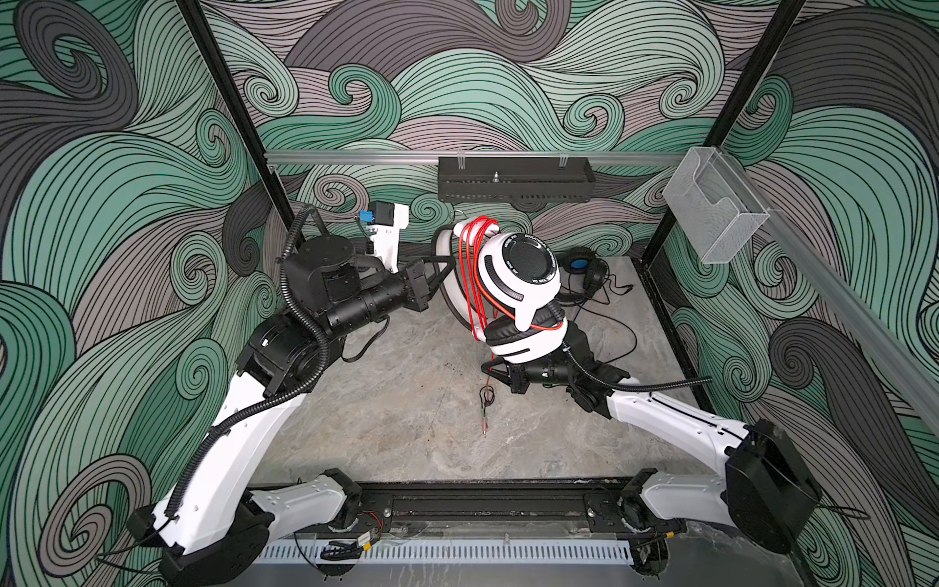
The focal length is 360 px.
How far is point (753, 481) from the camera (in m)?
0.404
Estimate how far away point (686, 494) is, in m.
0.544
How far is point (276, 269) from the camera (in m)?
1.086
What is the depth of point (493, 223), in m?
0.438
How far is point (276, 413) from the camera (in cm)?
37.8
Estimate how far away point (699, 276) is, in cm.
102.6
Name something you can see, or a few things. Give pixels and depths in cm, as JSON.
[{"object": "black headphone cable", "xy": [630, 286], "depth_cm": 117.3}, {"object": "black base rail", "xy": [600, 505], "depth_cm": 74.8}, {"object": "black perforated metal tray", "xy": [550, 180], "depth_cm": 99.2}]
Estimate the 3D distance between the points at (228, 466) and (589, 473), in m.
0.727
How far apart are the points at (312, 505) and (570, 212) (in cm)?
102.1
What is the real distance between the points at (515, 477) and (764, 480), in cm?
49.9
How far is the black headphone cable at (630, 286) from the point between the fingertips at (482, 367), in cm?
67.7
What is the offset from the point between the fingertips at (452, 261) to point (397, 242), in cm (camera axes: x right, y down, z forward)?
-6.9, -1.8, -7.6
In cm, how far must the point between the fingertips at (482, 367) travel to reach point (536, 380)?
12.4
